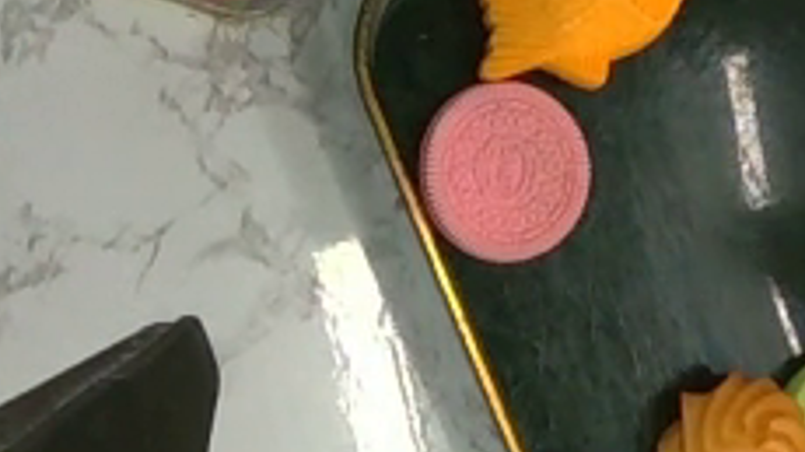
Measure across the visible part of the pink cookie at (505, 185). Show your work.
Physical span ≈ 4.4 cm
Edges: (505, 82), (505, 261)
Span in pixels = 261 - 82 = 179 px
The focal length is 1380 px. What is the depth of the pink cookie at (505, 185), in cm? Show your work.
Depth = focal length * physical span / span in pixels = 1380 * 4.4 / 179 = 33.9 cm
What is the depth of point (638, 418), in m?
0.361
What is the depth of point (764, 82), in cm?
38.4
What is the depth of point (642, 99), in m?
0.366
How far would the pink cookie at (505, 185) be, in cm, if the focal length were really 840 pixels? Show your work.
Depth = focal length * physical span / span in pixels = 840 * 4.4 / 179 = 20.6 cm
